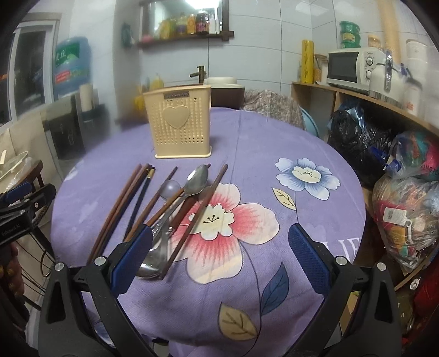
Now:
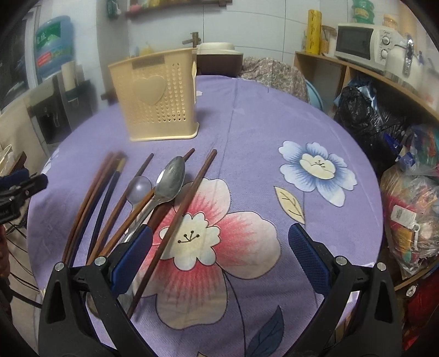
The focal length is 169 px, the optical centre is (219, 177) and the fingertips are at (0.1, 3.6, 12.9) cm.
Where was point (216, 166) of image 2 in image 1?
[228, 175]
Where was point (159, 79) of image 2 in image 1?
[184, 108]
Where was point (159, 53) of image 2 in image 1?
[185, 88]
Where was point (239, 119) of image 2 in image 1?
[243, 143]
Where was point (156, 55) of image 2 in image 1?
[183, 90]
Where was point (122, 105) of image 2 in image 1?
[152, 128]
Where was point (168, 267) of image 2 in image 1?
[196, 238]
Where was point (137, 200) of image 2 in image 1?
[169, 195]
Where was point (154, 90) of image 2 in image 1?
[179, 117]
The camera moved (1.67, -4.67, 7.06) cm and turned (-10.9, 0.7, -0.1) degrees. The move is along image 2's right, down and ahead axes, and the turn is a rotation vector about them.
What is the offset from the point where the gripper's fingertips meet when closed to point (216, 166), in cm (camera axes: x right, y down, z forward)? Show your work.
Match in image 1: (228, 175)
Lens distortion: small
Without the rotation = (228, 175) rotated by (10.9, -0.7, 0.1) degrees = (226, 142)
Disparity in y = 142 - 166 = -24 px
Pixels from centre = 142 - 177 = -35 px
Depth = (focal length * move down - pixels from centre * move ahead) / disparity = (169 * (-4.67) - (-35) * 7.06) / (-24) = (-789.23 - (-247.1)) / (-24) = -542.13 / (-24) = 22.6 cm
Right of the camera = (x - centre x) * depth / focal length = (216 - 219) * 22.6 / 169 = -0.4 cm
Down from the camera = (y - centre y) * depth / focal length = (166 - 177) * 22.6 / 169 = -1.5 cm
From the fingertips = (right, down, depth) - fingertips = (-0.4, -1.5, 22.6) - (0.1, 3.6, 12.9) = (-0.5, -5.1, 9.7) cm
Would the fingertips close on that exact spot? no
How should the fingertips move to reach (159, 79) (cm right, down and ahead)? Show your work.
Match in image 1: (184, 108)
Lens distortion: too large to triangulate
Depth: about 20.9 cm
Right of the camera: about -9.0 cm
Down from the camera: about -14.6 cm
From the fingertips = (right, down, depth) - fingertips = (-9.0, -14.6, 20.9) - (0.1, 3.6, 12.9) = (-9.1, -18.2, 8.0) cm
Would the fingertips close on that exact spot? no
